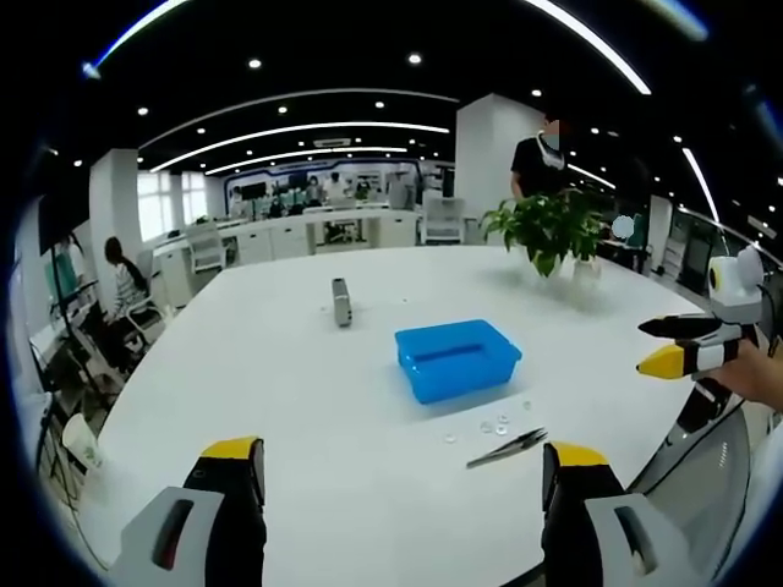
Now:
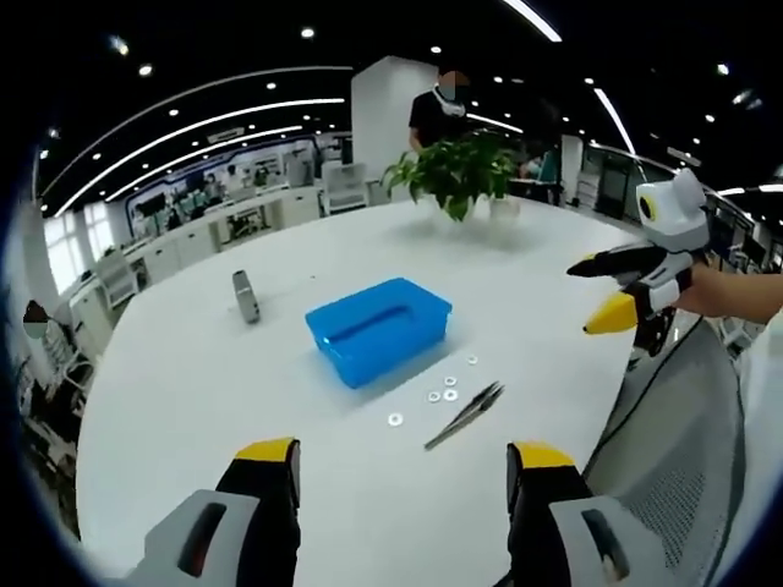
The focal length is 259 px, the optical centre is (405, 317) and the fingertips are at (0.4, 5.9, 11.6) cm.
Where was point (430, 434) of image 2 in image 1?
[474, 456]
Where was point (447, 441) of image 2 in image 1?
[488, 465]
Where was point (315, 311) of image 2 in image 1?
[404, 331]
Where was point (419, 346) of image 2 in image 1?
[485, 383]
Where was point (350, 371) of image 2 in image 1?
[423, 389]
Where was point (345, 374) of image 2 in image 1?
[418, 391]
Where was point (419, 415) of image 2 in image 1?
[470, 439]
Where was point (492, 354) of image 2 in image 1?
[548, 403]
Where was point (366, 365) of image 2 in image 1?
[438, 387]
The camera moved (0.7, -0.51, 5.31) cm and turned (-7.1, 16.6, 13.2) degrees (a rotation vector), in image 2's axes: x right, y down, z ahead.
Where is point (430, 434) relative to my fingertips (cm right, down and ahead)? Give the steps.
Same point in image 1: (474, 456)
Lens distortion: too large to triangulate
Estimated depth: about 24.3 cm
Right of the camera: about 2.5 cm
Down from the camera: about 11.9 cm
From the fingertips = (right, down, depth) - fingertips = (2.5, 11.9, 24.3) - (0.4, 5.9, 11.6) = (2.1, 6.0, 12.7) cm
If I closed now, would that point be between the fingertips? no
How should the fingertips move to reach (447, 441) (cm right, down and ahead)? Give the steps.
Same point in image 1: (488, 465)
Lens distortion: too large to triangulate
Estimated depth: about 23.6 cm
Right of the camera: about 4.3 cm
Down from the camera: about 12.4 cm
From the fingertips = (right, down, depth) - fingertips = (4.3, 12.4, 23.6) - (0.4, 5.9, 11.6) = (3.9, 6.5, 12.0) cm
If I closed now, would that point be between the fingertips? no
